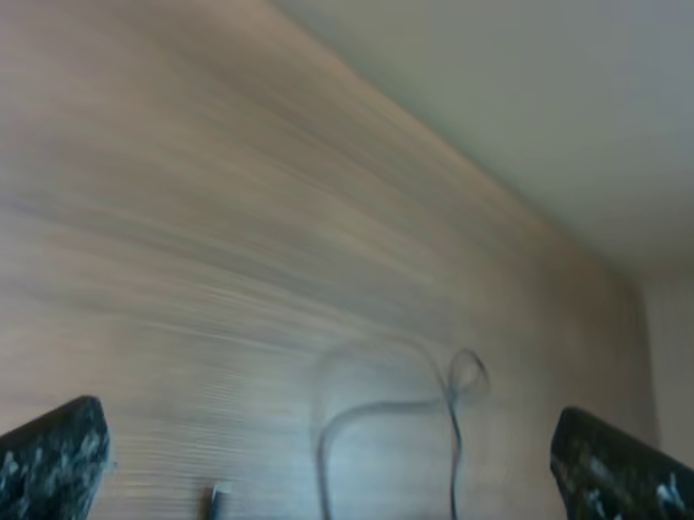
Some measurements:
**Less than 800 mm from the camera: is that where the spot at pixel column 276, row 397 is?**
Yes

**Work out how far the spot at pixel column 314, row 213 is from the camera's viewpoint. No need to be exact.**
About 38 cm

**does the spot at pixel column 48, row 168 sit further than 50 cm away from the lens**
No

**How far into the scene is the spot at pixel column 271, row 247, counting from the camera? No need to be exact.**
About 35 cm

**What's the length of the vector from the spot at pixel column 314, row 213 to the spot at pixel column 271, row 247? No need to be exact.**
About 5 cm

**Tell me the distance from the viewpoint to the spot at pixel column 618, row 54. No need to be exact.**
About 41 cm

